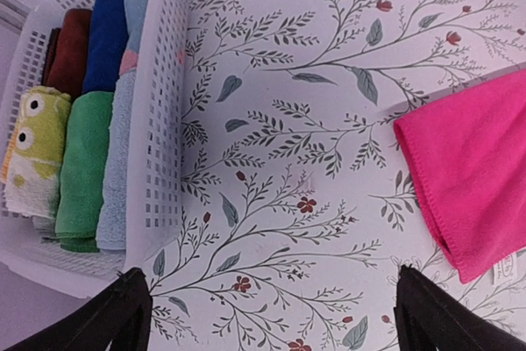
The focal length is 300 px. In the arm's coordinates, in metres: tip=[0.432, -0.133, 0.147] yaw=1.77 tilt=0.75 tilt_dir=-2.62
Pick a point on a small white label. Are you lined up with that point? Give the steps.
Small white label: at (505, 270)
Spot straight below the gripper: (324, 246)
Gap right in the image ≈ 0.153 m
Gap up in the image ≈ -0.034 m
Image right, in the arm's axes = (cos(yaw), sin(yaw)) = (cos(1.77), sin(1.77)) = (-0.198, 0.980)
Image up, in the arm's axes = (-sin(yaw), cos(yaw)) = (-0.980, -0.198)
Move = gap right × image right + gap up × image up = 0.153 × (-0.198, 0.980) + (-0.034) × (-0.980, -0.198) = (0.003, 0.157) m
Goal = tip + move = (0.432, -0.133) + (0.003, 0.157) = (0.435, 0.024) m
Distance to move = √(0.003² + 0.157²) = 0.157 m
Lined up (within 0.02 m)? 0.157 ≥ 0.02, so no
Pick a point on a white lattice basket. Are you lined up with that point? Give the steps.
White lattice basket: at (78, 275)
Spot straight below the gripper: (324, 246)
Gap right in the image ≈ -0.164 m
Gap up in the image ≈ -0.027 m
Image right, in the arm's axes = (cos(yaw), sin(yaw)) = (cos(1.77), sin(1.77)) = (-0.198, 0.980)
Image up, in the arm's axes = (-sin(yaw), cos(yaw)) = (-0.980, -0.198)
Move = gap right × image right + gap up × image up = -0.164 × (-0.198, 0.980) + (-0.027) × (-0.980, -0.198) = (0.059, -0.155) m
Goal = tip + move = (0.432, -0.133) + (0.059, -0.155) = (0.491, -0.288) m
Distance to move = √(0.059² + (-0.155)²) = 0.166 m
Lined up (within 0.02 m)? 0.166 ≥ 0.02, so no
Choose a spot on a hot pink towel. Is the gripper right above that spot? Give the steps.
Hot pink towel: at (478, 146)
Spot straight below the gripper: (324, 246)
Gap right in the image ≈ 0.132 m
Gap up in the image ≈ 0.070 m
Image right, in the arm's axes = (cos(yaw), sin(yaw)) = (cos(1.77), sin(1.77)) = (-0.198, 0.980)
Image up, in the arm's axes = (-sin(yaw), cos(yaw)) = (-0.980, -0.198)
Move = gap right × image right + gap up × image up = 0.132 × (-0.198, 0.980) + 0.070 × (-0.980, -0.198) = (-0.095, 0.116) m
Goal = tip + move = (0.432, -0.133) + (-0.095, 0.116) = (0.337, -0.017) m
Distance to move = √((-0.095)² + 0.116²) = 0.150 m
Lined up (within 0.02 m)? 0.150 ≥ 0.02, so no
